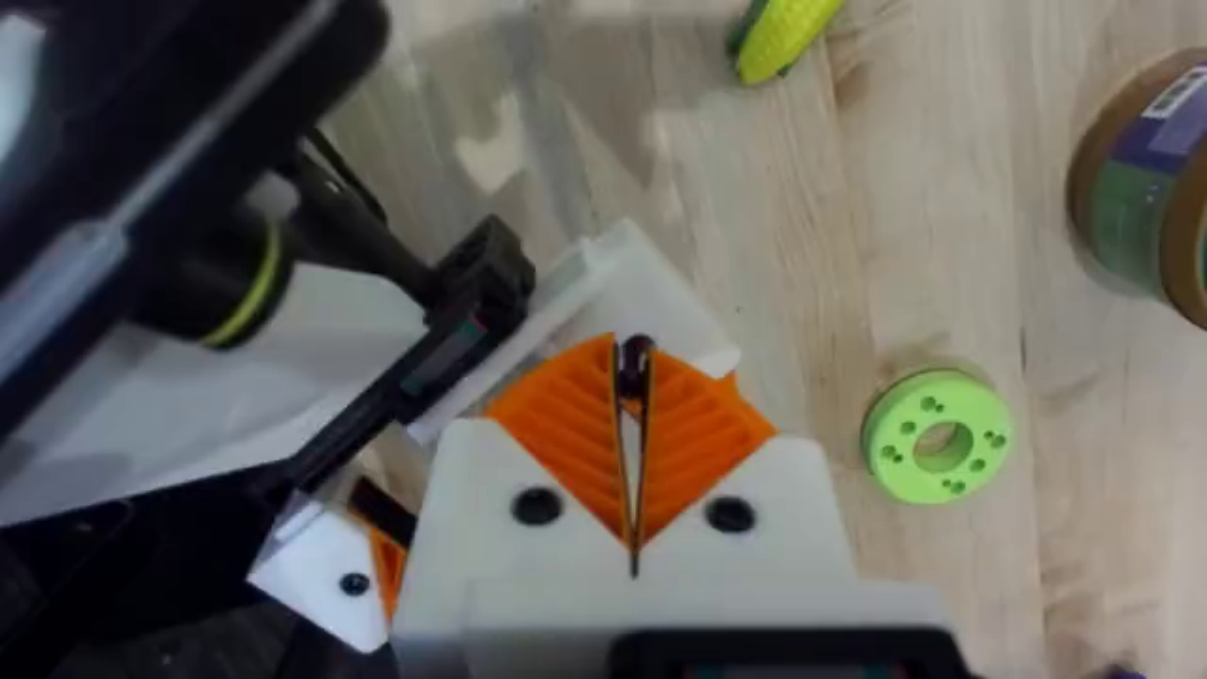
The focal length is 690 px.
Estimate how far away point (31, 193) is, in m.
0.077
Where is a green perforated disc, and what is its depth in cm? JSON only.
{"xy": [936, 423], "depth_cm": 44.1}
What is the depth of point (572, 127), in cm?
36.1
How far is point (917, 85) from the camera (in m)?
0.367
